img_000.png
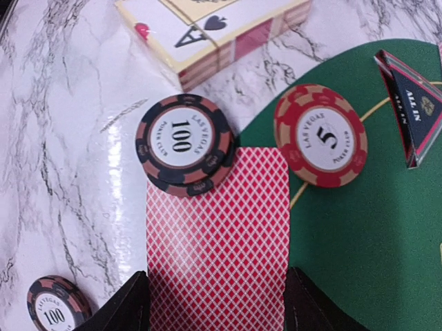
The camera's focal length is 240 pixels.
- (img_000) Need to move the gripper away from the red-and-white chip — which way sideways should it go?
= left
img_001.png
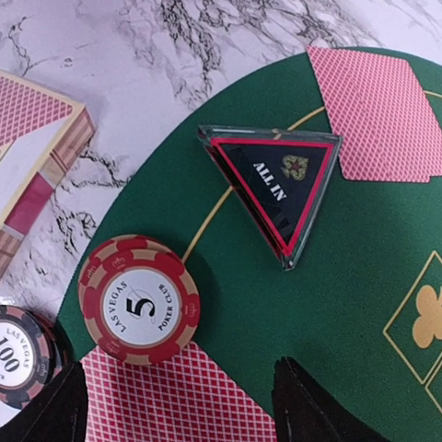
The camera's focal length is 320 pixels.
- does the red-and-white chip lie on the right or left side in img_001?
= left
